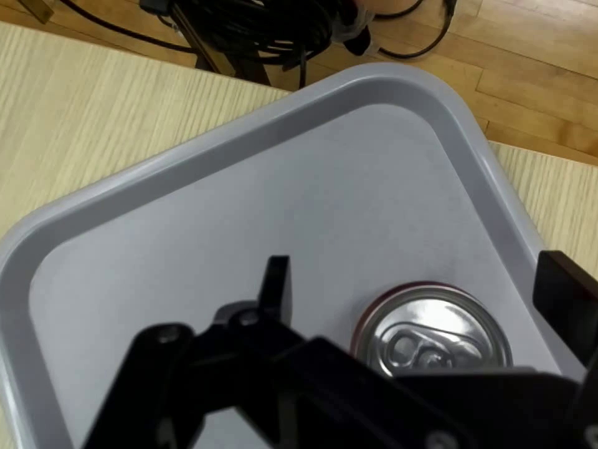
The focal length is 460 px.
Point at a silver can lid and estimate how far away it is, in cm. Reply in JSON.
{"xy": [427, 329], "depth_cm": 23.3}
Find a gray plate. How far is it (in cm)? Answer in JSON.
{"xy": [350, 179], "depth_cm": 28.0}
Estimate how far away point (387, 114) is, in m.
0.286
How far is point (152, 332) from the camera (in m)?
0.108
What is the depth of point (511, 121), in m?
1.040
